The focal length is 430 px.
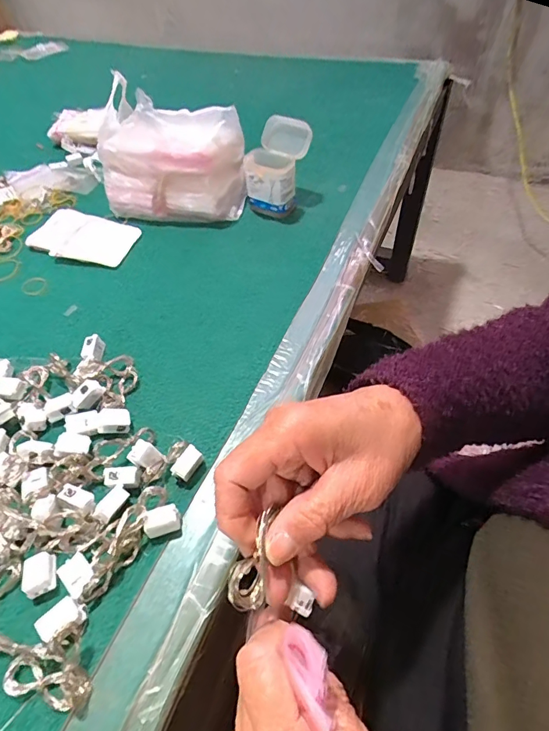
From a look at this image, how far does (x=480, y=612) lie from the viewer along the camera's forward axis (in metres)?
0.257

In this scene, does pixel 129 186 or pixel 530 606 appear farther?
pixel 129 186

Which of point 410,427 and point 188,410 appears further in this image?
point 188,410

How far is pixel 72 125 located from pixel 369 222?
0.572 m

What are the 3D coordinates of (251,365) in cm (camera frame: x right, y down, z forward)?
(-2.4, 0.0, 43.8)

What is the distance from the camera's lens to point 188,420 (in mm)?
401

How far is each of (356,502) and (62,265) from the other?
0.506 m

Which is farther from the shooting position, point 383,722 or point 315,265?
point 315,265

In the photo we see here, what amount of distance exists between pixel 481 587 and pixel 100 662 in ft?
0.835

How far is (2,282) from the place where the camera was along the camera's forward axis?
0.542 meters

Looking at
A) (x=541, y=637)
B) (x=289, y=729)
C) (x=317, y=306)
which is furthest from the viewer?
(x=317, y=306)

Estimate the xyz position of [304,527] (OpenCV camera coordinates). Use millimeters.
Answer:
(15, 79, 208)

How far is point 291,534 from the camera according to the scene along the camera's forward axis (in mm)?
210

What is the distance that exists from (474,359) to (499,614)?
14.8cm

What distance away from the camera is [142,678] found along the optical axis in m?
0.282

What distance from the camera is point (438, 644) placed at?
0.301 meters

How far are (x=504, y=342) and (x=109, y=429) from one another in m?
0.325

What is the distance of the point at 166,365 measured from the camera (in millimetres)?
446

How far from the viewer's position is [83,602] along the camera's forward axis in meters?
0.301

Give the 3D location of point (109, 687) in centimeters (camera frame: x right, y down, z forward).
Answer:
(-10.9, 21.2, 28.0)

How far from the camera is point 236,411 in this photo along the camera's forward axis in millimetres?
405

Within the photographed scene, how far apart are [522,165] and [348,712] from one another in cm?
182.0

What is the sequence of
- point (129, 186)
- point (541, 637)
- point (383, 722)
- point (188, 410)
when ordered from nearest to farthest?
point (541, 637) < point (383, 722) < point (188, 410) < point (129, 186)
